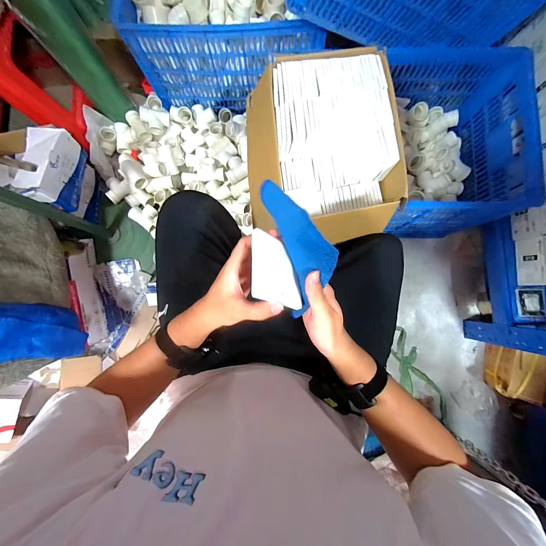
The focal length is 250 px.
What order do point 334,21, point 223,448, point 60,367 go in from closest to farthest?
point 223,448 < point 334,21 < point 60,367

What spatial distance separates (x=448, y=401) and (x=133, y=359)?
1.165 meters

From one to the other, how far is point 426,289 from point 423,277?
0.054m

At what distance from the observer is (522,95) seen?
71.8cm

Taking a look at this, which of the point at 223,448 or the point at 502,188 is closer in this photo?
the point at 223,448

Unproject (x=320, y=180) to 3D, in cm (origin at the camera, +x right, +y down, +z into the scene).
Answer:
(11.6, -22.3, 60.5)

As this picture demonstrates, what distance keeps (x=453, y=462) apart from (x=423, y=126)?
1033mm

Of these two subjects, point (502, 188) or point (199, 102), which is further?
point (199, 102)

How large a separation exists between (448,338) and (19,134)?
1747 millimetres

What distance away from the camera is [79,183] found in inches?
35.86

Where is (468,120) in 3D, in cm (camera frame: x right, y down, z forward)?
(68.0, -53.0, 87.2)

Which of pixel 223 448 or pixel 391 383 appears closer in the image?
pixel 223 448

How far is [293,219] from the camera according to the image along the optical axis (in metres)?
0.317

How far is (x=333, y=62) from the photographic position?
53.9 cm

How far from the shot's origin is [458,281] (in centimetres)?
105.0

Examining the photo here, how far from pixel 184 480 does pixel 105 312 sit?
40.55 inches

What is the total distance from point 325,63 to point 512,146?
2.138 ft

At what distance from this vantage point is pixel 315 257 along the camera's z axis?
315mm

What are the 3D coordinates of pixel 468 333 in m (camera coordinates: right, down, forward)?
(0.801, 0.247, 1.023)

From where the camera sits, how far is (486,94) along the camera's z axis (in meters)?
0.806

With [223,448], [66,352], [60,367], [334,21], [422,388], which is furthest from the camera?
[422,388]

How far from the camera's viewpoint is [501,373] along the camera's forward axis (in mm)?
927

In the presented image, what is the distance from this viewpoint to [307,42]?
2.564ft
